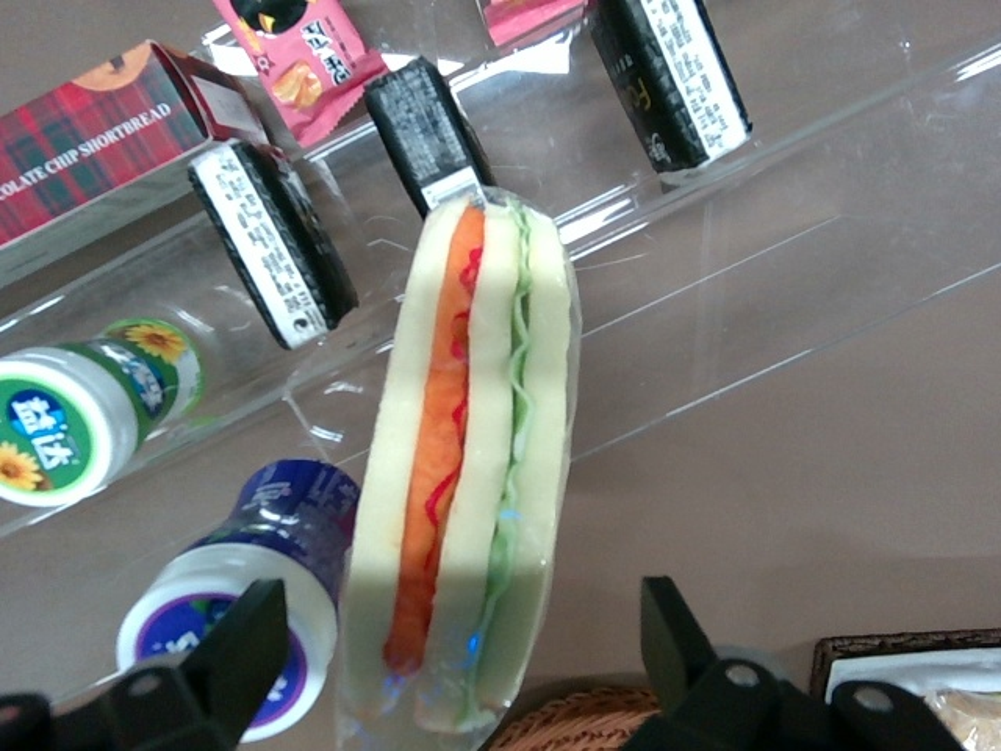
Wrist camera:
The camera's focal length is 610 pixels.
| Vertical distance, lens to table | 0.367 m |
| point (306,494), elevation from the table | 0.174 m |
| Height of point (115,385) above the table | 0.157 m |
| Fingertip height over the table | 0.233 m |
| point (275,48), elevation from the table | 0.067 m |
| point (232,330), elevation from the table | 0.016 m |
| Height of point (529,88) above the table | 0.000 m |
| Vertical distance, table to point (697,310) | 0.000 m |
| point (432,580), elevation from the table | 0.237 m |
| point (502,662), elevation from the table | 0.246 m |
